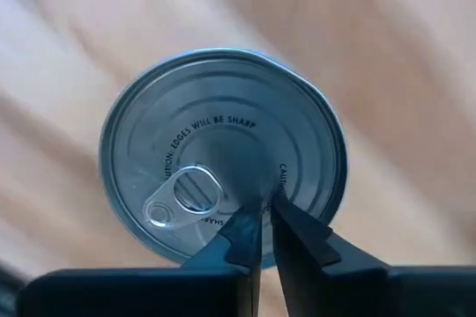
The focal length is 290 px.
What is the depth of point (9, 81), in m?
0.104
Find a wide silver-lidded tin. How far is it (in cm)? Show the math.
Pixel: (220, 111)
Edge pixels: (99, 150), (347, 163)
Size in the image = sqrt((347 - 99)**2 + (163 - 150)**2) = 248 px
True size ~ 9.1 cm
Depth = focal length * true size / size in the image = 290 * 9.1 / 248 = 10.6 cm
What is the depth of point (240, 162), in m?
0.103
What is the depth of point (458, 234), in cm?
13.8
